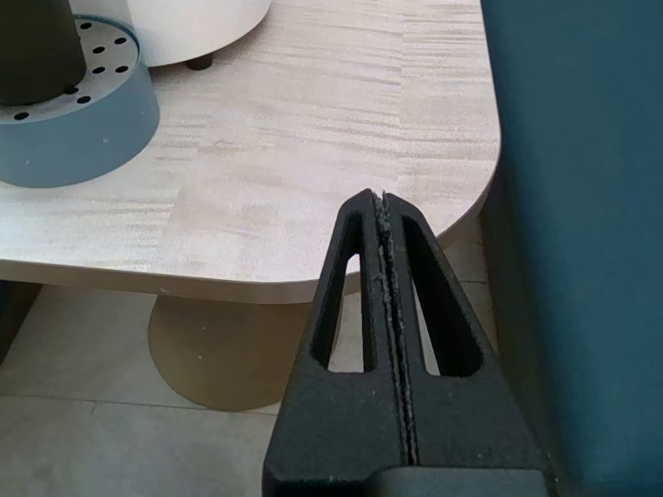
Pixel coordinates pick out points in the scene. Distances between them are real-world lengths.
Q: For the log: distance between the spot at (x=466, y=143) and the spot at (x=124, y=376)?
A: The distance is about 90.6 centimetres.
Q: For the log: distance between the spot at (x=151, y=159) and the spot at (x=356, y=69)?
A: The distance is about 17.2 centimetres.
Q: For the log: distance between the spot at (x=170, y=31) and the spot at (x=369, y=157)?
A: The distance is about 16.8 centimetres.
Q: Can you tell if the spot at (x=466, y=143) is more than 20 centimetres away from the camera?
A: Yep.
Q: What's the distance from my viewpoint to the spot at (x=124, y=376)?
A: Around 105.3 centimetres.
